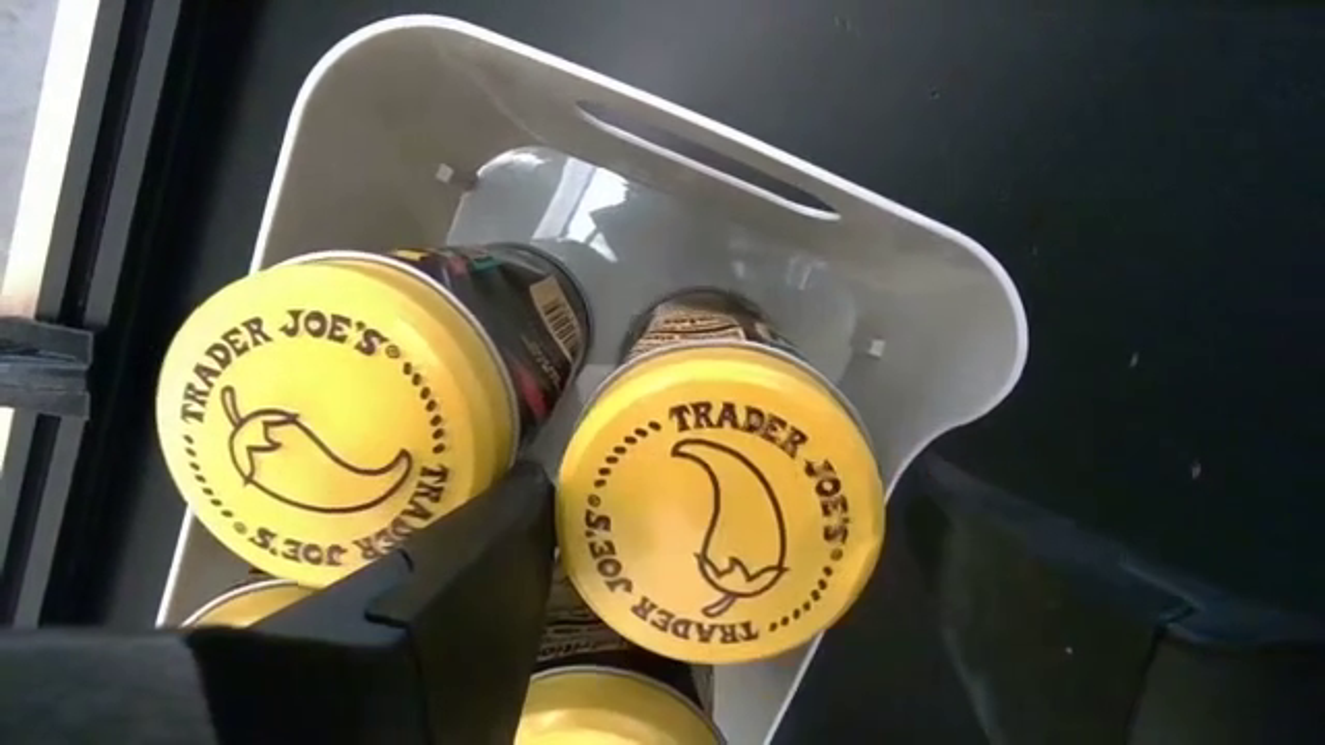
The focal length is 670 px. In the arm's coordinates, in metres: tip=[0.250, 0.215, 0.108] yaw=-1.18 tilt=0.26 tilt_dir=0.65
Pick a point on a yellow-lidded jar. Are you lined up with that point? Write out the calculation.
Yellow-lidded jar: at (717, 495)
Where the gripper would land: (729, 498)
Error right in the picture ≈ -0.002 m
Error up in the picture ≈ 0.005 m
Picture right, in the arm's axes = (cos(yaw), sin(yaw)) = (cos(-1.18), sin(-1.18)) = (0.381, -0.925)
Picture up, in the arm's axes = (-sin(yaw), cos(yaw)) = (0.925, 0.381)
Move = error right · picture right + error up · picture up = -0.002 · (0.381, -0.925) + 0.005 · (0.925, 0.381) = (0.004, 0.004) m
Target = tip + move = (0.250, 0.215) + (0.004, 0.004) = (0.254, 0.219) m
Length of the move = √(0.004² + 0.004²) = 0.006 m
Lined up (within 0.02 m)? 0.006 < 0.02, so yes
